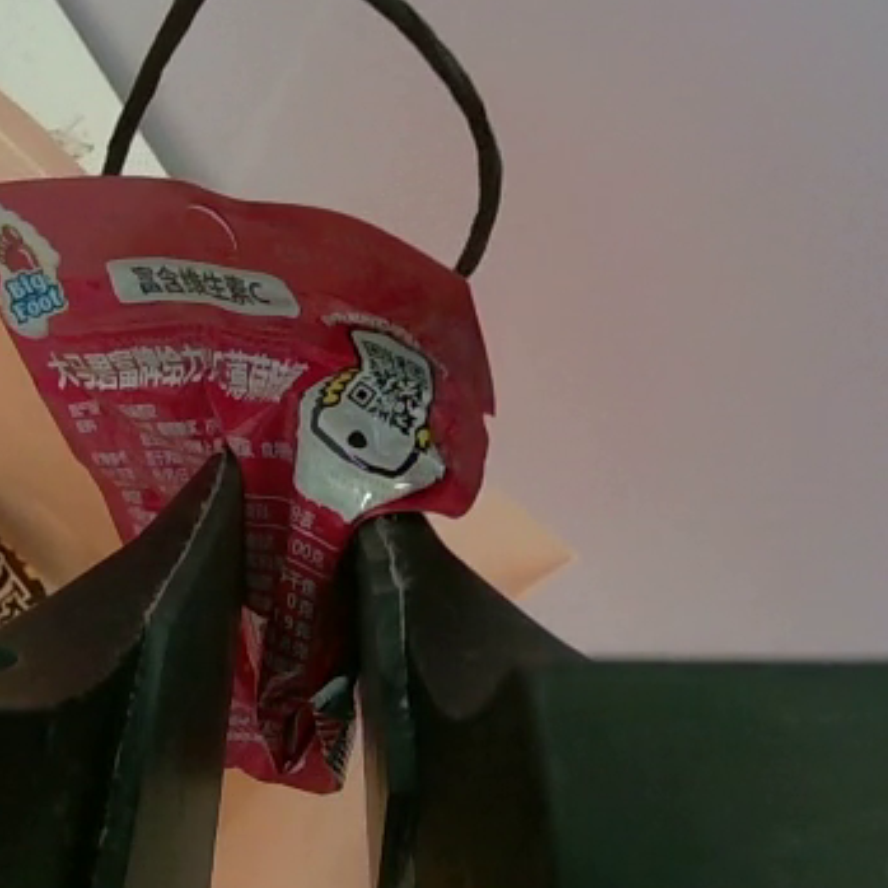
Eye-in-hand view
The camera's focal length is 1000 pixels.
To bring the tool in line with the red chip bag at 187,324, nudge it left.
